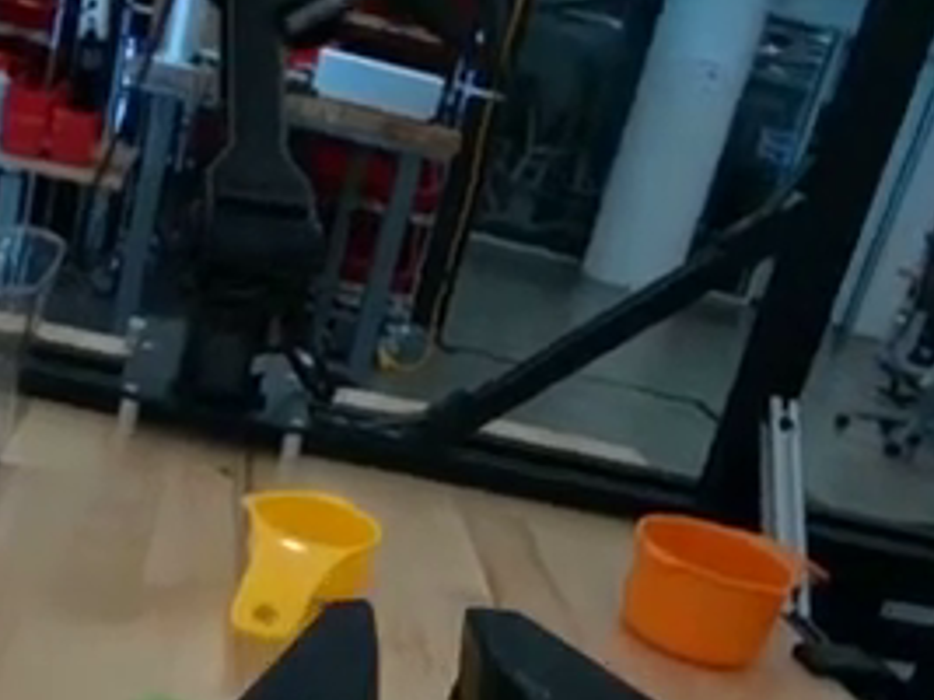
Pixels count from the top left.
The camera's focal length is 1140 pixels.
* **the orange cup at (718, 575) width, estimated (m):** 0.081
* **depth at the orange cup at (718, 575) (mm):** 592
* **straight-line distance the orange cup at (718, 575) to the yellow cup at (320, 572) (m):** 0.219
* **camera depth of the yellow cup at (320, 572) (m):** 0.522
